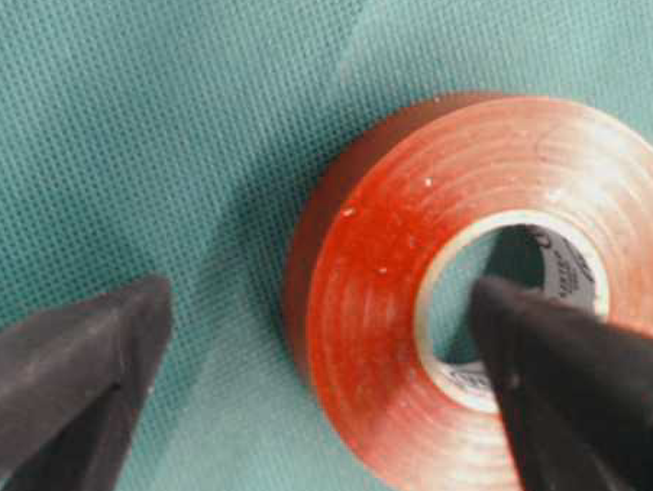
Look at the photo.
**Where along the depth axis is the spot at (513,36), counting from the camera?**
Approximately 16.7 cm.

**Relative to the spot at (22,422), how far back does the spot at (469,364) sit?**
7.0 cm, approximately.

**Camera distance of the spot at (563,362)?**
I'd estimate 12.4 cm.

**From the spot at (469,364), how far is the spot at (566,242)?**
I'd say 3.1 cm.

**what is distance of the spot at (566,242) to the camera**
Roughly 16.2 cm.

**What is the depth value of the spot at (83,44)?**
Looks like 14.6 cm.

